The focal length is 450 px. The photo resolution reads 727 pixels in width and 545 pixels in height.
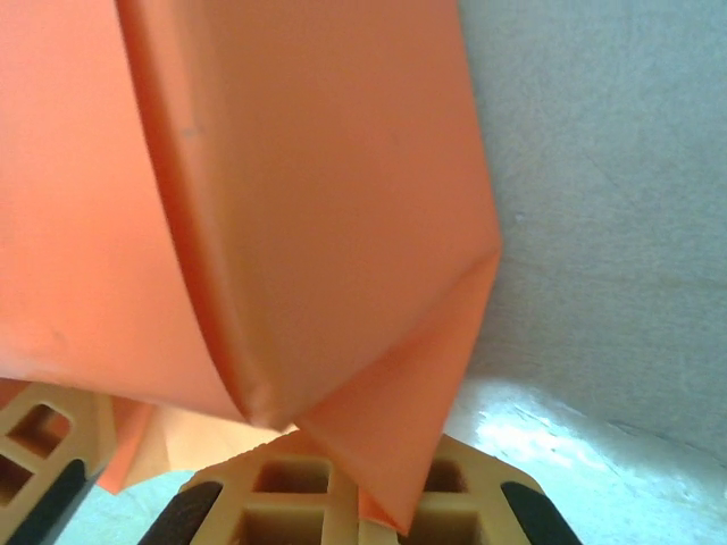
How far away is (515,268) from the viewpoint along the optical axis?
3.88 inches

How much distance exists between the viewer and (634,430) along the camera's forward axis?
0.298 feet

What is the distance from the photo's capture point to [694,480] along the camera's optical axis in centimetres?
8.7

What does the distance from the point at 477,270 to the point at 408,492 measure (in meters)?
0.043

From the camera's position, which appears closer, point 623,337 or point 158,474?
point 623,337

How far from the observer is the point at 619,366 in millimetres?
90

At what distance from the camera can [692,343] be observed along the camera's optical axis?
8.3 centimetres

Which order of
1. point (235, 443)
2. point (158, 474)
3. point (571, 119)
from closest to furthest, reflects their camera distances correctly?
point (571, 119)
point (235, 443)
point (158, 474)

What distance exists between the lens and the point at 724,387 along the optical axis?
0.081 m

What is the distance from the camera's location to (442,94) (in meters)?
0.082

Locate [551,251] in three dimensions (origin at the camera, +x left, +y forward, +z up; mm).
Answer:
(-40, 94, 4)

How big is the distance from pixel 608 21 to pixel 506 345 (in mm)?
68

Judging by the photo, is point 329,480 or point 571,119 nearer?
point 329,480

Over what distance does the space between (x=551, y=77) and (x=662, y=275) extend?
0.044 m

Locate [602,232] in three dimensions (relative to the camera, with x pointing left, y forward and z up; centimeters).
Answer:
(-4.8, 8.8, 0.7)

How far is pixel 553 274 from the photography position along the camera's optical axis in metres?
0.094
